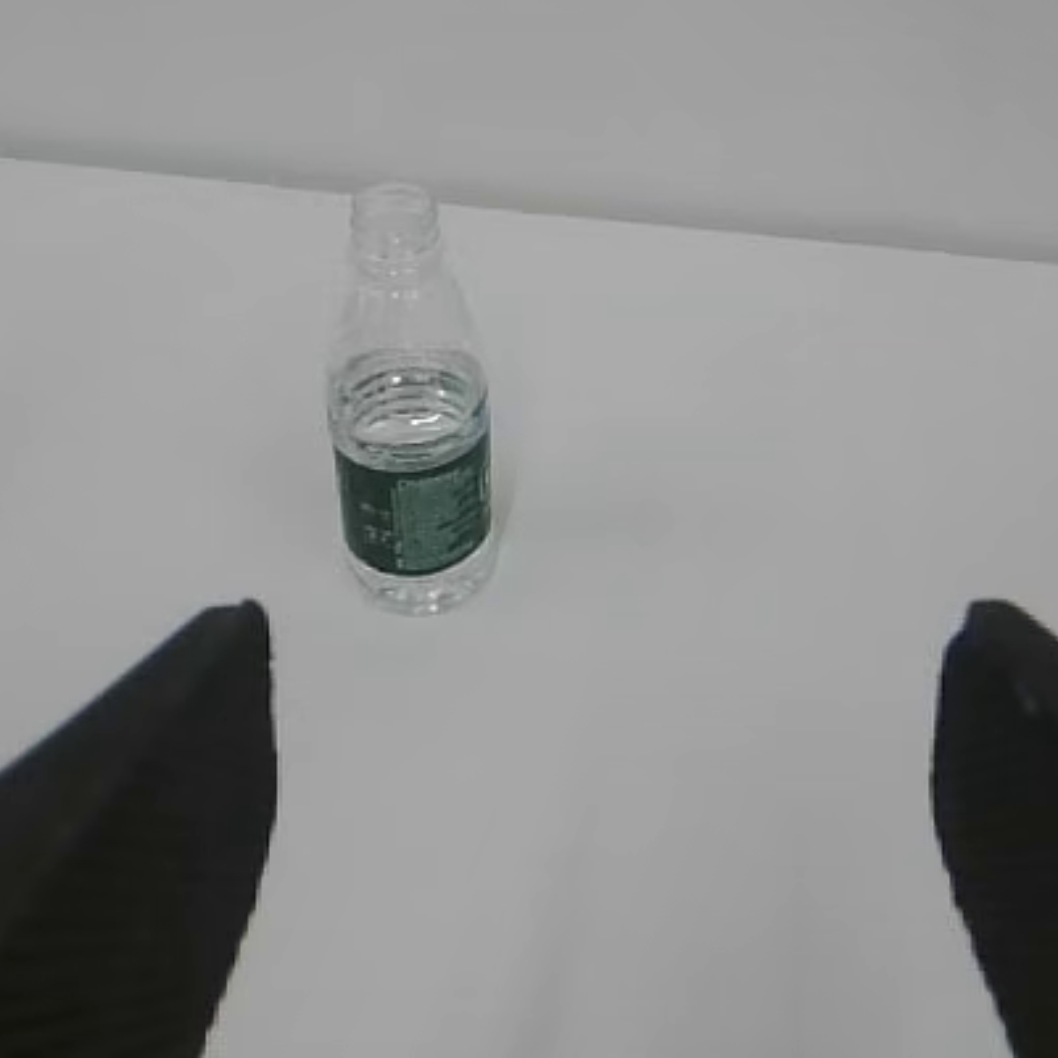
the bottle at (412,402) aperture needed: 5.8 cm
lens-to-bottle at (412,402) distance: 46.2 cm
